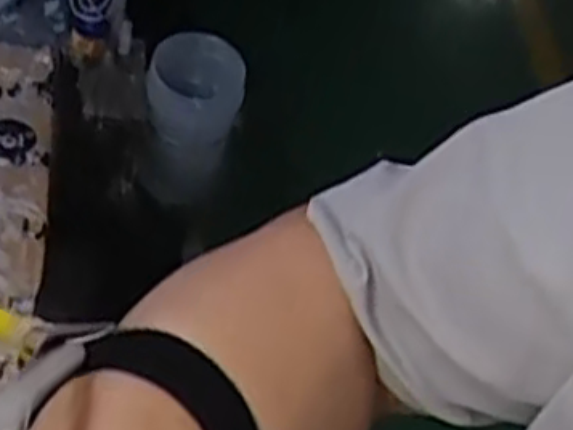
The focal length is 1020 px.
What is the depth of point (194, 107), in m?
0.814
